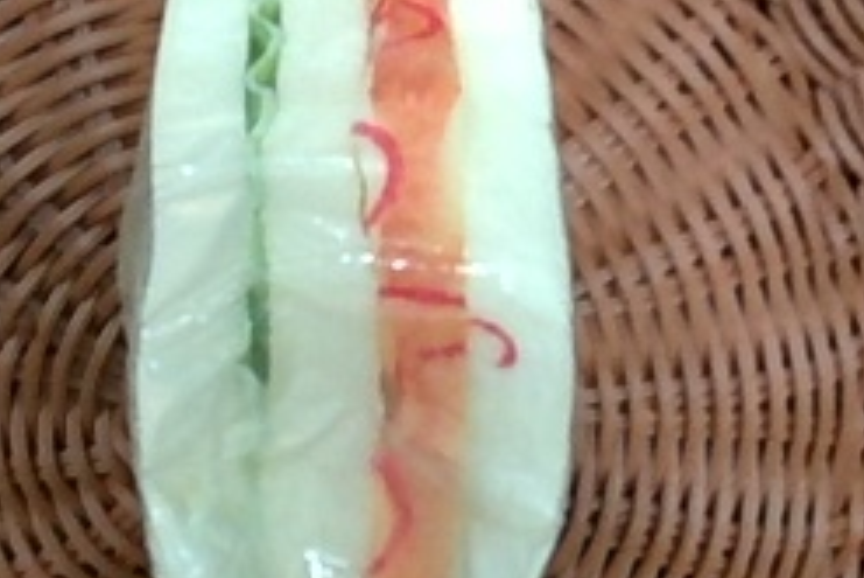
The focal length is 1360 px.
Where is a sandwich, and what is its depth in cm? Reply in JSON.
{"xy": [358, 306], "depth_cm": 14.6}
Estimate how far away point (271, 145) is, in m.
0.15
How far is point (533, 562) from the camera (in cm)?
13.9
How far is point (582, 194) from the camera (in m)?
0.23
